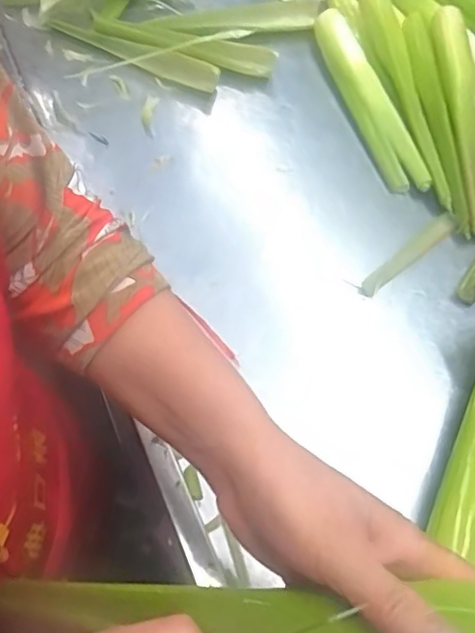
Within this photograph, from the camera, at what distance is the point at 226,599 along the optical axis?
28.6 cm

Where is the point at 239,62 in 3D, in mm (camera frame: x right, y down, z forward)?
(-4, -318, 687)

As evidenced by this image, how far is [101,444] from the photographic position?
1.071 meters

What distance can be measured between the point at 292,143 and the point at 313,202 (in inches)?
3.50

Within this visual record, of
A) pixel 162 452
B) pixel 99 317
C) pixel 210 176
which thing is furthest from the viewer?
pixel 210 176

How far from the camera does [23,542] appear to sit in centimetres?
37.5

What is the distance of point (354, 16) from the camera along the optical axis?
739 mm

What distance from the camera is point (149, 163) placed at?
615 mm

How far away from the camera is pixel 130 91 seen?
0.664 metres

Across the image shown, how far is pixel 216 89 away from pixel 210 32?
7.7 centimetres

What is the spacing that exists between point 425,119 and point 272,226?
0.763 ft

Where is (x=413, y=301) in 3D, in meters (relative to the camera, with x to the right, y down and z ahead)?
(0.158, -0.019, 0.574)

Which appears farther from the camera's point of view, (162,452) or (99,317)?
(162,452)

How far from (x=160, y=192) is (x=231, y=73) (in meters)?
0.206

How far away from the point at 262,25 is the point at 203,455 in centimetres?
60.8

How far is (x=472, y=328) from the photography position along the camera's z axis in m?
0.566

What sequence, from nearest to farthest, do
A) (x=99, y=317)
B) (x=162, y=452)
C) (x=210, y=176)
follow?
1. (x=99, y=317)
2. (x=162, y=452)
3. (x=210, y=176)

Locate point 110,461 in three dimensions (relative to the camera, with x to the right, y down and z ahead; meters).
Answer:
(-0.249, 0.264, 1.061)

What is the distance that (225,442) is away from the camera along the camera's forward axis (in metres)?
0.289

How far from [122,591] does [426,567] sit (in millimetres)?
149

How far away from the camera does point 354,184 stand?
62.9cm

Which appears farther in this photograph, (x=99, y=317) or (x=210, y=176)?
(x=210, y=176)
